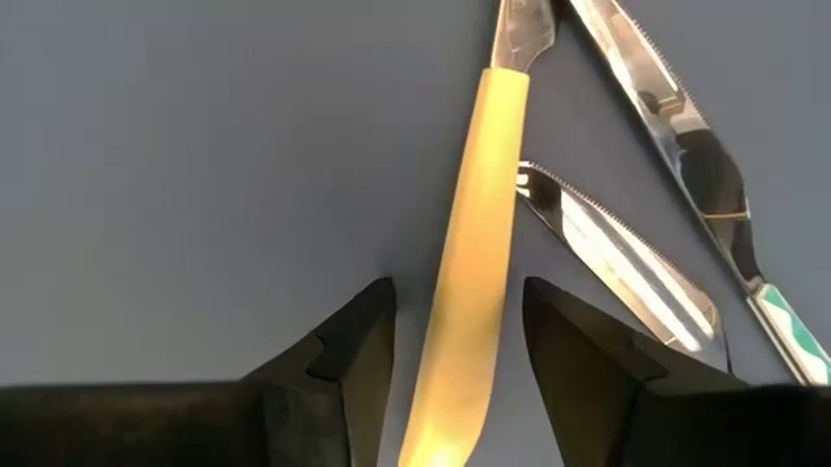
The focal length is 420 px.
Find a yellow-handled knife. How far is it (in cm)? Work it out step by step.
Pixel: (455, 384)
Endpoints: (449, 227), (510, 240)
Size in pixels = √((510 - 449)² + (240 - 227)²) = 62 px
Physical size ≈ 1.4 cm
Depth = focal length · physical size / size in pixels = 420 · 1.4 / 62 = 9.5 cm
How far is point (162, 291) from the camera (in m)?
0.097
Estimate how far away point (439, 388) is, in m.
0.094
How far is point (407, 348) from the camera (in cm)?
11.1
